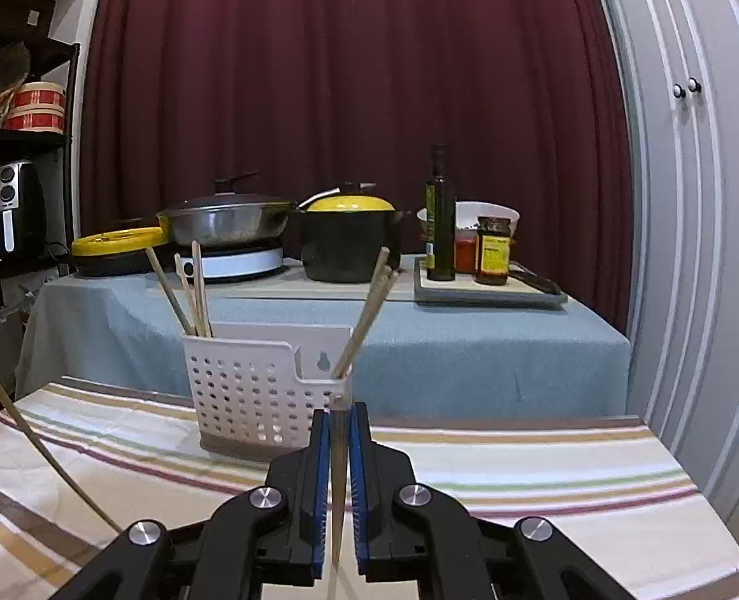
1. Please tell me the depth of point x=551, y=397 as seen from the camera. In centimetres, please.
58.3 cm
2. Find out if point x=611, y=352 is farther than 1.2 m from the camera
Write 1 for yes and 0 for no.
0
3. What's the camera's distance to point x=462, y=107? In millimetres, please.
993 mm
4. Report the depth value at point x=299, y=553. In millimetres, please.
63 mm
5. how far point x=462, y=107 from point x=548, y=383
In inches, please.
31.1 in
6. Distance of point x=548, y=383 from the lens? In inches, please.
22.9 in
